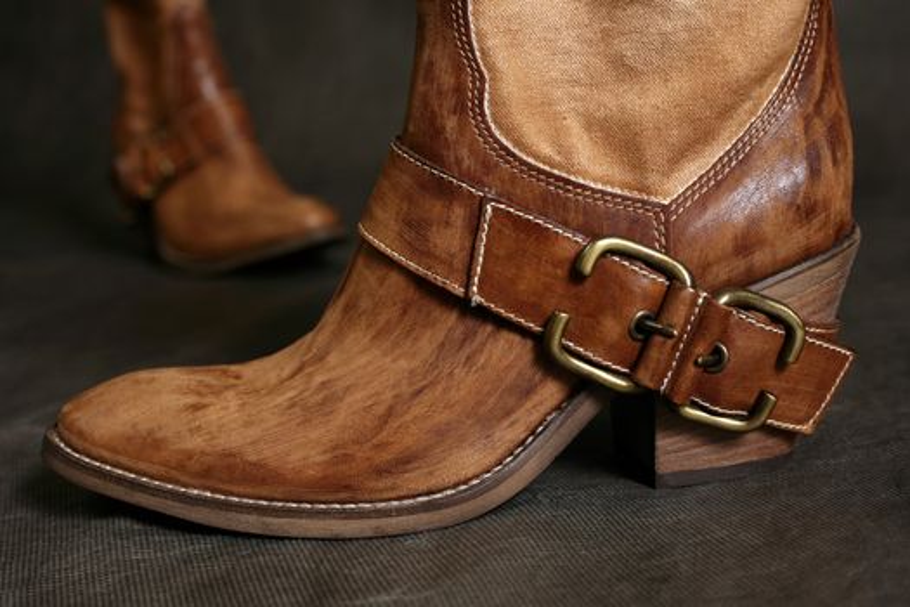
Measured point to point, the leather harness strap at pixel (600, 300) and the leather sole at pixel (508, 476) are 6.6 centimetres apart.
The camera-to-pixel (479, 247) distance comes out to 77.1 centimetres.
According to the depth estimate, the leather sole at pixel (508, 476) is 78.0 centimetres from the camera.
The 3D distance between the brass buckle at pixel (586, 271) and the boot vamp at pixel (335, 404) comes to 9.6 centimetres.
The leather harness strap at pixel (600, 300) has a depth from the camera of 76.7 centimetres.
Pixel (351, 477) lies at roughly 77.0 centimetres from the camera.
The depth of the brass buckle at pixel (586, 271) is 76.2 centimetres.
